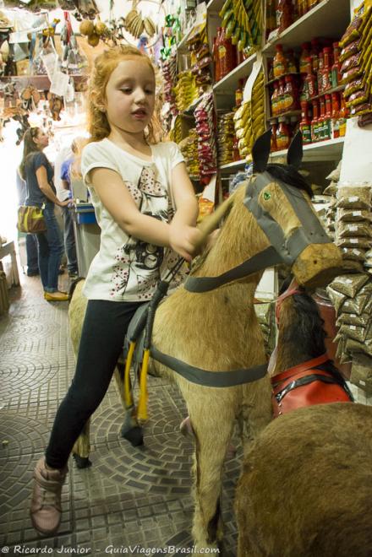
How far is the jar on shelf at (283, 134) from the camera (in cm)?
259.6
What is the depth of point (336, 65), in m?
2.123
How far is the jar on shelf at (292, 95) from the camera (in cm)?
243.9
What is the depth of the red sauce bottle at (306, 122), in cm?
234.8
